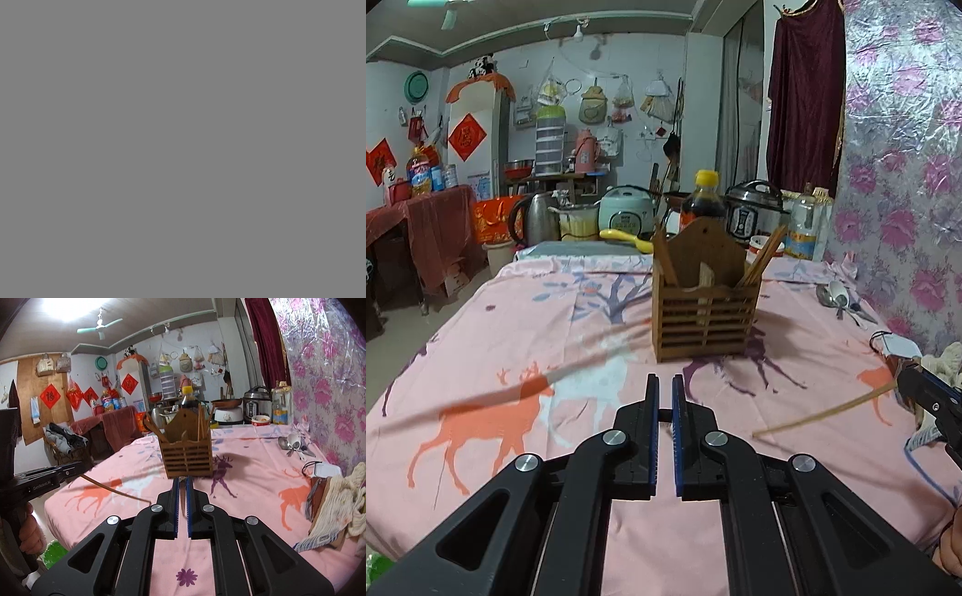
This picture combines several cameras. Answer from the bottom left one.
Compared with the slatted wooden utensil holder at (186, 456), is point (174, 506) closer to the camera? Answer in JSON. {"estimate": true}
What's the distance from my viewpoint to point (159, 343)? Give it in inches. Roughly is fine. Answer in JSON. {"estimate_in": 92}
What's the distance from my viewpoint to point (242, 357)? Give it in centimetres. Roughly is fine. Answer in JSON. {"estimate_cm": 189}
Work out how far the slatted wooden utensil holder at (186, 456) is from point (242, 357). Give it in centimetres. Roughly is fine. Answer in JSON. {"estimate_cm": 234}
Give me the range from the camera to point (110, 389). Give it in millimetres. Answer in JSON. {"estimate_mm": 2786}
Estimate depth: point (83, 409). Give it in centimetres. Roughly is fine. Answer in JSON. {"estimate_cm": 222}
